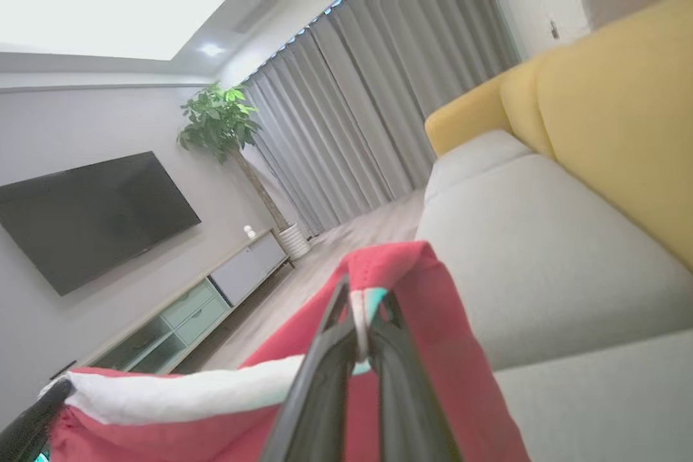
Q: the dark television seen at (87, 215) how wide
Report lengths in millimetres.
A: 731 mm.
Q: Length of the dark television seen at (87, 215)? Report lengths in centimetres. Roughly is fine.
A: 121 cm.
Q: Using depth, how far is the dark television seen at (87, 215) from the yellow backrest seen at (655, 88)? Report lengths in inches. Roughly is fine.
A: 111 in.
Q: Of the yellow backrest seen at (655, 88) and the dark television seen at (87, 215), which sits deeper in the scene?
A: The dark television.
